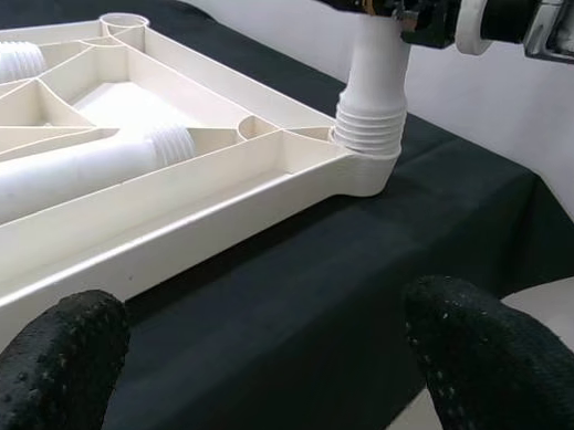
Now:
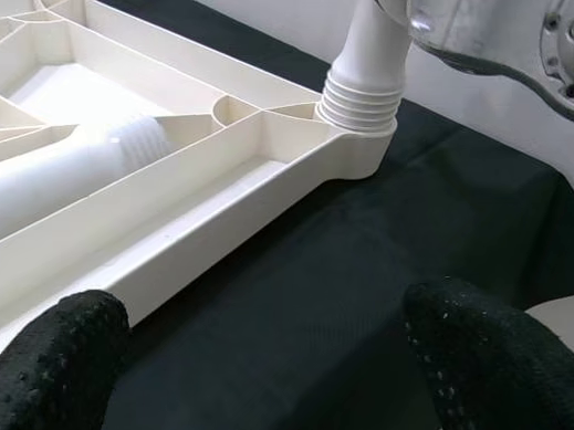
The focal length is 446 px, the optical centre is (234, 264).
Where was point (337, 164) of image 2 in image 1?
[344, 181]
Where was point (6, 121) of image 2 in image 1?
[65, 121]
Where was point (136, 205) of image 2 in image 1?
[161, 195]
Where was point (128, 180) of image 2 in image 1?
[156, 174]
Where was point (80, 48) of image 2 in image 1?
[134, 69]
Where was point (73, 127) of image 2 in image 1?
[117, 130]
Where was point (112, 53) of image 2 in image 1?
[162, 75]
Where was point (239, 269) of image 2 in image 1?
[243, 259]
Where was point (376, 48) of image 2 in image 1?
[381, 81]
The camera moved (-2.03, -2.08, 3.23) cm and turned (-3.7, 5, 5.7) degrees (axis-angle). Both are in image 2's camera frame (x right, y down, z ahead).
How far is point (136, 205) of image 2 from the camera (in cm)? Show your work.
Match in image 1: (161, 195)
Lens distortion: small
With the camera's turn undone = (161, 195) rotated by (3.7, -5, -5.7) degrees = (111, 173)
Disparity in y = 173 - 205 = -32 px
Pixels from centre = 173 - 264 = -91 px
Depth = (focal length × move down - pixels from centre × move ahead) / disparity = (446 × (-2.08) - (-91) × 3.23) / (-32) = (-927.68 - (-293.93)) / (-32) = -633.75 / (-32) = 19.8 cm
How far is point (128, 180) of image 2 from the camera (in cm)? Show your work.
Match in image 1: (156, 174)
Lens distortion: small
With the camera's turn undone = (156, 174) rotated by (3.7, -5, -5.7) degrees = (103, 152)
Disparity in y = 152 - 180 = -28 px
Pixels from centre = 152 - 264 = -112 px
Depth = (focal length × move down - pixels from centre × move ahead) / disparity = (446 × (-2.08) - (-112) × 3.23) / (-28) = (-927.68 - (-361.76)) / (-28) = -565.92 / (-28) = 20.2 cm
